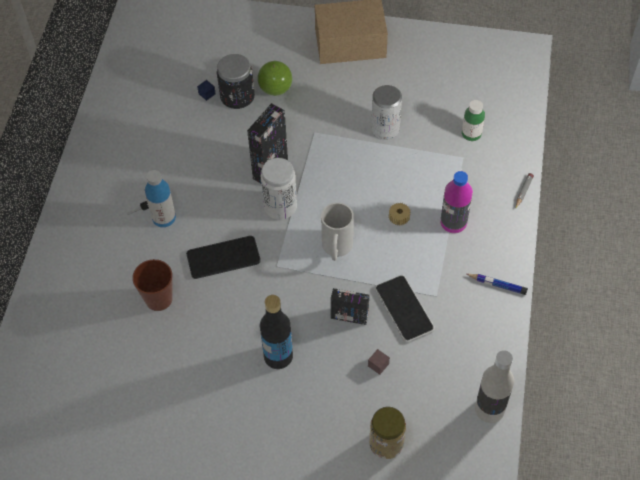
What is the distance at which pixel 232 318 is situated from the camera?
2.32 m

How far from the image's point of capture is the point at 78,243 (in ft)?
7.96

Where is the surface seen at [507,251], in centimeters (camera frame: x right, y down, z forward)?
(40.4, 2.5, 239.7)

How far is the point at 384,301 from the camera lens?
2.33 metres

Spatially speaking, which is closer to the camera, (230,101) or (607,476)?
(230,101)

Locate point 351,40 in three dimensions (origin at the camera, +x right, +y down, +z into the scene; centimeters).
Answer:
(7.4, -47.0, 262.4)

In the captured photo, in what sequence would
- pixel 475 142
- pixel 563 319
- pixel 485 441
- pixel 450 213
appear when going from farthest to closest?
pixel 563 319 → pixel 475 142 → pixel 450 213 → pixel 485 441

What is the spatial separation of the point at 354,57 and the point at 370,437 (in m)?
0.99

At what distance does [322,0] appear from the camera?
11.897ft

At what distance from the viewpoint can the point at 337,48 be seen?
2.64 metres

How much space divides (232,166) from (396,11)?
1.29 metres

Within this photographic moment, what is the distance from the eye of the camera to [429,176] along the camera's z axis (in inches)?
98.53

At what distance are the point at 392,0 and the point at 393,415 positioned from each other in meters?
1.90

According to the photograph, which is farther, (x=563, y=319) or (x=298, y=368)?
(x=563, y=319)

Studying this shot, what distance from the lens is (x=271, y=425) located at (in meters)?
2.19

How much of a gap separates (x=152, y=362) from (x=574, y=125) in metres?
1.65

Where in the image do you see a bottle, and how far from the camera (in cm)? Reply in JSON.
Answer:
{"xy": [159, 200], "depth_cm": 235.5}

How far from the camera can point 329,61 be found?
2.68 meters
